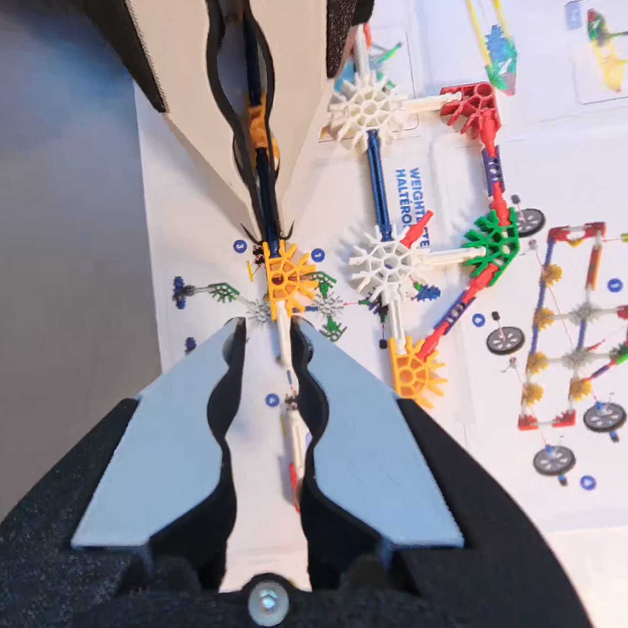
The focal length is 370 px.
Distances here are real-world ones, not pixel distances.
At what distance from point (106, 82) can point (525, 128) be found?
209 mm

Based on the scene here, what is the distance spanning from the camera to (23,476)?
0.157 meters

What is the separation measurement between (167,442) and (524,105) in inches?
8.81

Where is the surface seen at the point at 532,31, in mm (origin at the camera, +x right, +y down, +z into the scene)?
(102, -133, 214)

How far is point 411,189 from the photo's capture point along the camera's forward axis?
0.648ft

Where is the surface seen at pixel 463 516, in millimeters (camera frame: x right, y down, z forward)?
(26, 37, 67)

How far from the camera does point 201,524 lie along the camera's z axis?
0.201ft

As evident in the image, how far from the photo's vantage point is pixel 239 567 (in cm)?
15.7

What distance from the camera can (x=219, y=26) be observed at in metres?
0.142

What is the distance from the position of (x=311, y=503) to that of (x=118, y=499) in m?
0.036

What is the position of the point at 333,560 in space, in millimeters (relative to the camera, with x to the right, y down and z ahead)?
(4, 50, 70)

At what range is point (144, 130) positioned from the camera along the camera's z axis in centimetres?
19.3

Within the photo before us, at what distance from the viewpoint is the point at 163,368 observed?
173 millimetres

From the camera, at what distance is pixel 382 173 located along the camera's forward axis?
0.630ft

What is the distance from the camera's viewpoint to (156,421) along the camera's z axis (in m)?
0.081
